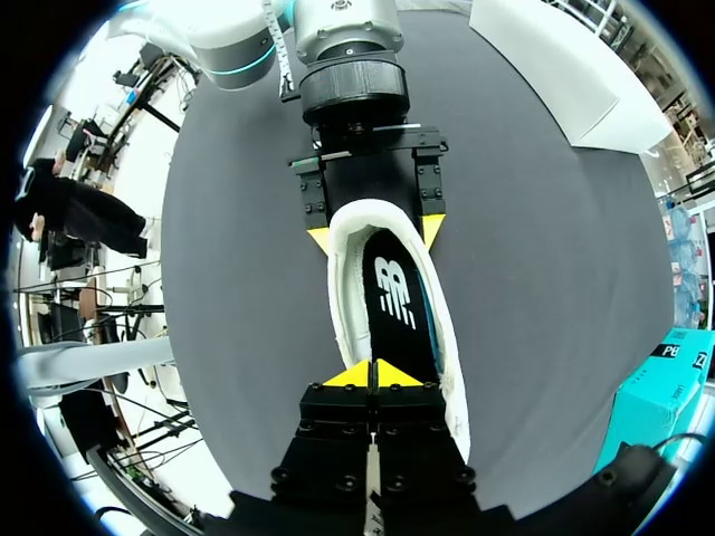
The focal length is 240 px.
point (256, 390) observed depth	0.238 metres
closest between point (323, 136) and point (221, 243)	point (323, 136)
point (518, 139) observed depth	0.229 metres
straight-line distance point (518, 139) to point (244, 314)	0.414 metres
lens-to-point (547, 171) distance	0.222 metres
lens-to-point (244, 314) distance	0.246 metres
